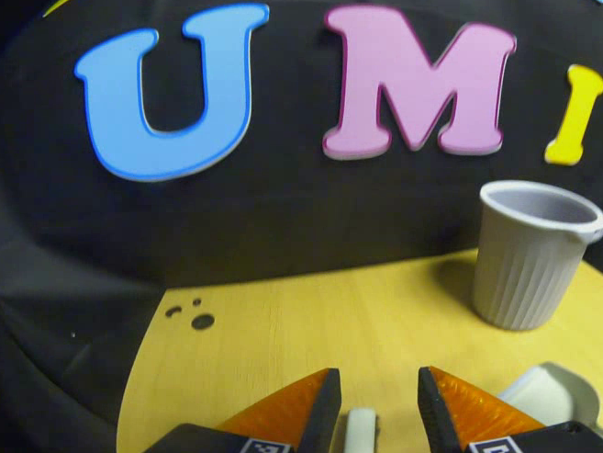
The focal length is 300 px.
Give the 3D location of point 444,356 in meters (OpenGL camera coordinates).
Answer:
(0.209, -0.227, -0.368)

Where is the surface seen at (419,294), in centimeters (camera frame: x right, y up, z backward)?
(22.6, -15.1, -52.1)

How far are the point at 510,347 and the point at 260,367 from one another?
16.09 inches

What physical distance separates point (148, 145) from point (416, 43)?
0.431 metres

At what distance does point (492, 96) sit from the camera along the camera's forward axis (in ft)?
1.156

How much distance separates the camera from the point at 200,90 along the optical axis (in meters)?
0.366

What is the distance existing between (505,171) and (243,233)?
0.484 metres

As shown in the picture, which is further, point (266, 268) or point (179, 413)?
point (266, 268)

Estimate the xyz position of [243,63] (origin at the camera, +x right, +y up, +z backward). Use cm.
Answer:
(-9.6, 25.4, -34.9)

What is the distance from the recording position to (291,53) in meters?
0.345

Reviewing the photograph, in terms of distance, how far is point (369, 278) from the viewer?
1.961 ft

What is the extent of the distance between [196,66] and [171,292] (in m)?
0.553

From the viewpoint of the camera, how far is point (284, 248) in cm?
53.1

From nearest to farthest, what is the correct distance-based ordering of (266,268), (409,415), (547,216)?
(409,415) < (547,216) < (266,268)

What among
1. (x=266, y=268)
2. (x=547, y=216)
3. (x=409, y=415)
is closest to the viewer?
(x=409, y=415)

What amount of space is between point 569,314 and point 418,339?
30.7 centimetres

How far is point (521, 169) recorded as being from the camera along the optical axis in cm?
41.2

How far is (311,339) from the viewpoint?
0.469 m

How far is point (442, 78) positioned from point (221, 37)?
33.2 cm

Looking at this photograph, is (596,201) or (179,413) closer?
(179,413)

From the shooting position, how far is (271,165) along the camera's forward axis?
0.438 m

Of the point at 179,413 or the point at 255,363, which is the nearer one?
the point at 179,413

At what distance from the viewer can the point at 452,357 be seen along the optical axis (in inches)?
14.17
